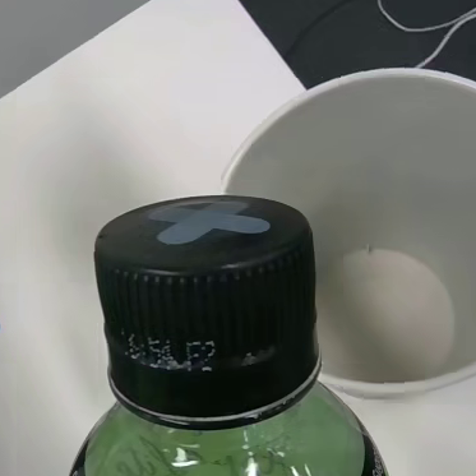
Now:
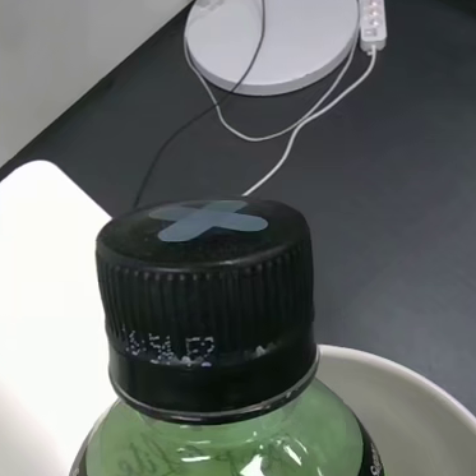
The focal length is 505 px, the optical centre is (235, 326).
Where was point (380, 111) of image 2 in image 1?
out of view
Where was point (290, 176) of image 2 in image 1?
hidden
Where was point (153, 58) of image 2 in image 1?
out of view
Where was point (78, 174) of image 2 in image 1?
hidden
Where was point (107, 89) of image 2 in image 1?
out of view
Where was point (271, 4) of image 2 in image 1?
out of view
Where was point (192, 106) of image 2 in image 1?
out of view
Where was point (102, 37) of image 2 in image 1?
out of view
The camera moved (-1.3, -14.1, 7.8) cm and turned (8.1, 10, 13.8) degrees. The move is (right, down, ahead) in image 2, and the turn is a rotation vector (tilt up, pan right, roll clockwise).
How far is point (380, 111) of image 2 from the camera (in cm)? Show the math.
In image 1: out of view, so can't triangulate
Estimated depth: about 148.9 cm
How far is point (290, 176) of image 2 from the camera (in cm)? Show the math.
In image 1: hidden, so can't triangulate
Estimated depth: about 144.5 cm
